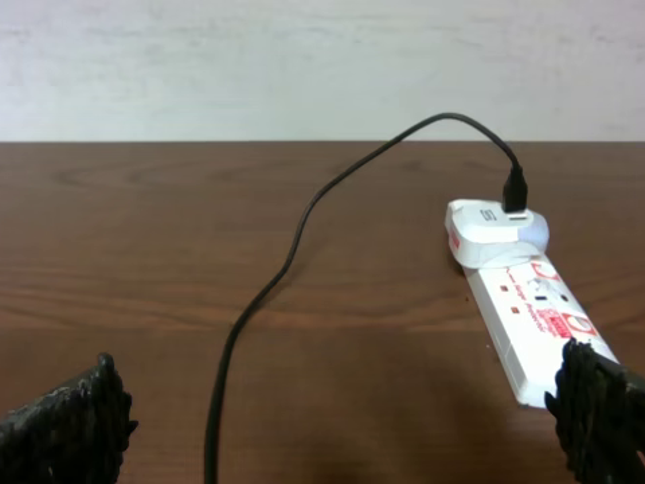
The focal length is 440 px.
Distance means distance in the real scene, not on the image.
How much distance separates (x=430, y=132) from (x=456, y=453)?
17.79 inches

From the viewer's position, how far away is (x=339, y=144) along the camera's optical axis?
1.944 ft

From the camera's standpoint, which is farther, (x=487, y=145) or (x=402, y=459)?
(x=487, y=145)

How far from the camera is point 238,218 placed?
1.447 ft

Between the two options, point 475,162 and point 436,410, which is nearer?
point 436,410

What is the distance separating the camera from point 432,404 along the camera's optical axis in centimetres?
26.3

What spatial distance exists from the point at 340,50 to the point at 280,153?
0.149 m

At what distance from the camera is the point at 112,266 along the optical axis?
381mm

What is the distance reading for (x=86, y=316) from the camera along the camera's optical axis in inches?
13.05

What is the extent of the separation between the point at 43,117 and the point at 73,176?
0.445 feet

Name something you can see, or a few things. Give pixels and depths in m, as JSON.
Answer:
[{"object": "pale wall", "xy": [309, 67], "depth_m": 0.550}, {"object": "charger", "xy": [292, 257], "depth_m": 0.382}, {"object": "socket", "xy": [536, 303], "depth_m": 0.295}]

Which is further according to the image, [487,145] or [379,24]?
[487,145]

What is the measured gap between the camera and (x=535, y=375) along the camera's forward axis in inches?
9.91

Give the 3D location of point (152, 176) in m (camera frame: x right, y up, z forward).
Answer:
(-0.202, 0.078, 0.522)

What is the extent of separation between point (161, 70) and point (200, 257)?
0.983 ft

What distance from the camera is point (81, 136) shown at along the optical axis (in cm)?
60.6

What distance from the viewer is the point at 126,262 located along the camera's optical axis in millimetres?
386

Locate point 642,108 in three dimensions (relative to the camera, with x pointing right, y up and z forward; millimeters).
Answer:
(428, 178, 567)
